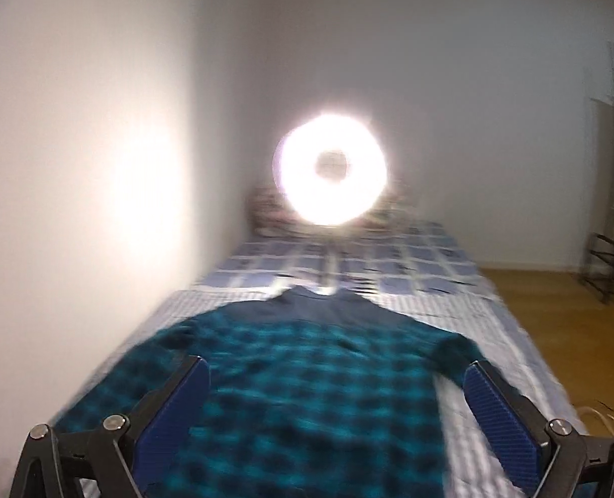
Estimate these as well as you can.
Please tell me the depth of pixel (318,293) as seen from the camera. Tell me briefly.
I'd say 0.76 m.

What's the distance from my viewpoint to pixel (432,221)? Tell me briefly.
Approximately 1.76 m.

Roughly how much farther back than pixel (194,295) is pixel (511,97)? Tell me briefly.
0.62 m.

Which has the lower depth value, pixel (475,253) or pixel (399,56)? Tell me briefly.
Pixel (399,56), by the look of it.

